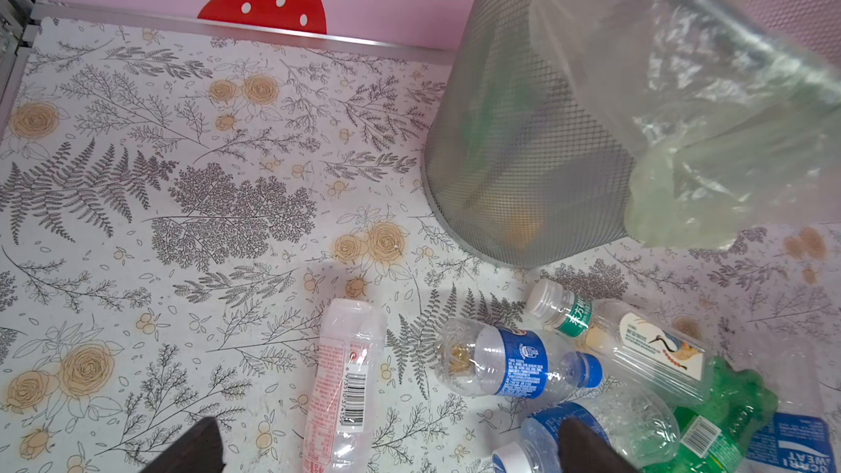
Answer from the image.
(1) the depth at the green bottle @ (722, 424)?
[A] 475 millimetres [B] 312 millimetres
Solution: [B]
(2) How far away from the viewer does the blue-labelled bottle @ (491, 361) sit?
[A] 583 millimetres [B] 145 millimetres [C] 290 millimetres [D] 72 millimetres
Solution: [C]
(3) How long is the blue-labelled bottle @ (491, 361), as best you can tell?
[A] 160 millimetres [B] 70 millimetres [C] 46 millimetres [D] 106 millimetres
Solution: [A]
